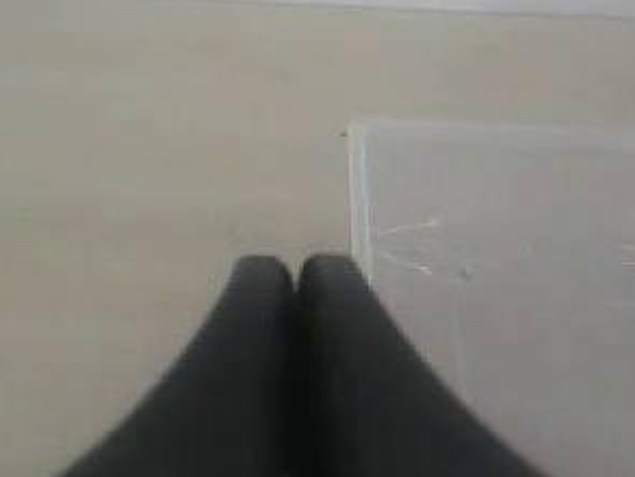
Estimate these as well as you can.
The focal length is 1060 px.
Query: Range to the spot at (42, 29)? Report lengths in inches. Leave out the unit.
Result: 25.3
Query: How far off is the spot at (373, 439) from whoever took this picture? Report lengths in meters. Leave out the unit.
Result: 0.081
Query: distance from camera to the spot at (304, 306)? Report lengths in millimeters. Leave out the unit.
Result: 106
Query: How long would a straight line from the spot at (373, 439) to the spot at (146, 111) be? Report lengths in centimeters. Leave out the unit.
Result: 49.8
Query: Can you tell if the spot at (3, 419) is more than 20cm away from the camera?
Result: Yes.
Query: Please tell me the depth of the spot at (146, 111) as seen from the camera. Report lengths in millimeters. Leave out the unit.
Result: 564
